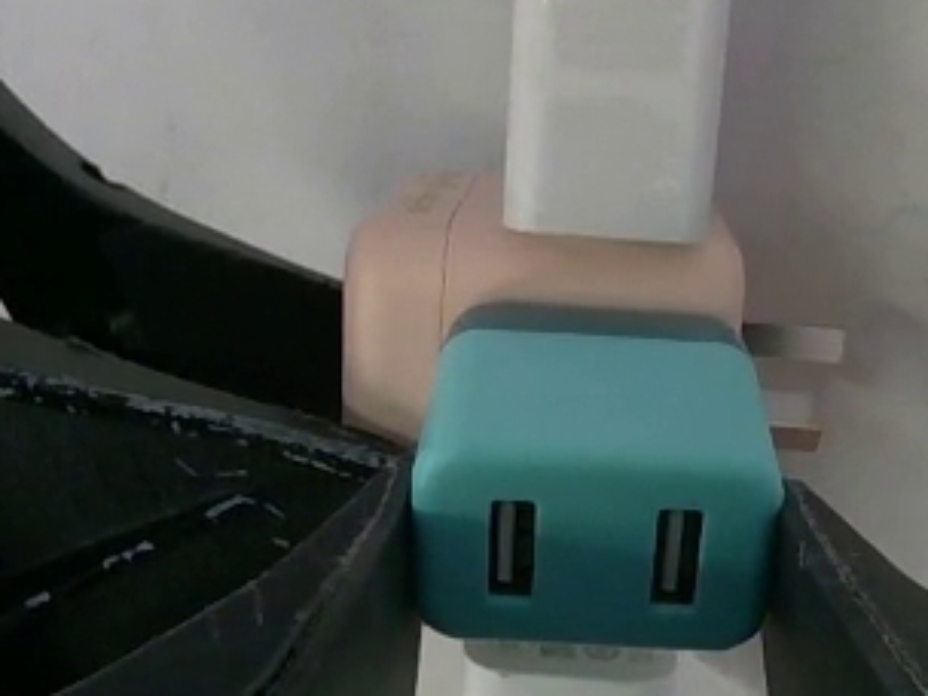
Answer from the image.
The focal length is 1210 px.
Input: Give me the width of the teal USB plug near (599, 489), please. Roughly is fine.
Output: 4 centimeters.
Input: For the teal USB plug near (599, 489) and the beige socket block near (438, 254), which is farther from the camera?
Output: The beige socket block.
